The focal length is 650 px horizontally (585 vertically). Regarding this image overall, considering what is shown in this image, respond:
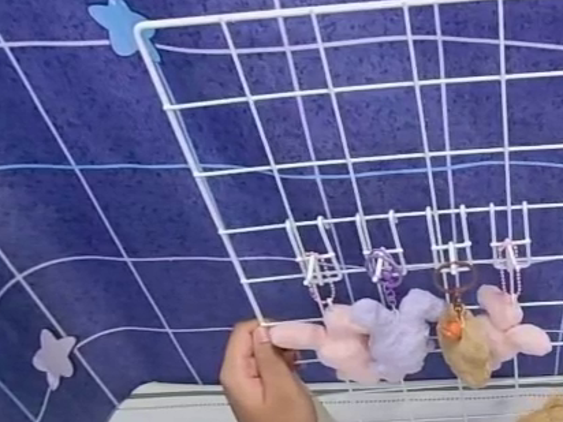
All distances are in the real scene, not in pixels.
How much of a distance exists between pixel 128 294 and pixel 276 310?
0.147 m

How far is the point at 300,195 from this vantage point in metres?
0.550

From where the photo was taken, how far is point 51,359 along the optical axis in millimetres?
721

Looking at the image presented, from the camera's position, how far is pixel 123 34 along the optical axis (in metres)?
0.520

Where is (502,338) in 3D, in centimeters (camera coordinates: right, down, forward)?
(15.8, 10.2, 45.1)

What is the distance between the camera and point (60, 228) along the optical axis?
676 millimetres

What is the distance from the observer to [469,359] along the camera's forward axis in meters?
0.431

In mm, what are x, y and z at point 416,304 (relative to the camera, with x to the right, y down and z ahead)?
(95, 75, 465)

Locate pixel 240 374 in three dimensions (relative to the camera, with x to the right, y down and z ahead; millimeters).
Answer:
(-32, 140, 517)

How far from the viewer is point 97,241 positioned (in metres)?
0.674

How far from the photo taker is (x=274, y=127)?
51.6 cm

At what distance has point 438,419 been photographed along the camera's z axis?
602mm

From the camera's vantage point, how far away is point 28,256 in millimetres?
690
